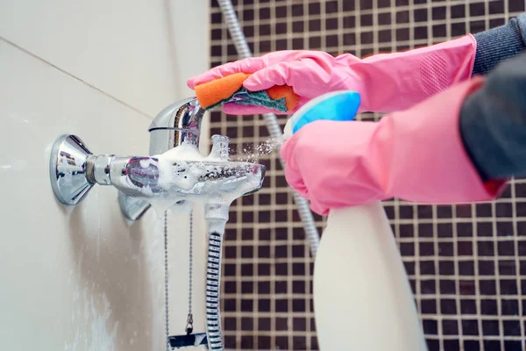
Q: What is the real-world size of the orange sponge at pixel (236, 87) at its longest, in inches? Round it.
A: 4 inches
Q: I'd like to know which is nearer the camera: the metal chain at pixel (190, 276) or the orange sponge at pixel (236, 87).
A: the orange sponge
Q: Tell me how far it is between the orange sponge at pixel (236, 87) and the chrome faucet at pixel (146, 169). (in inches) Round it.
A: 4 inches
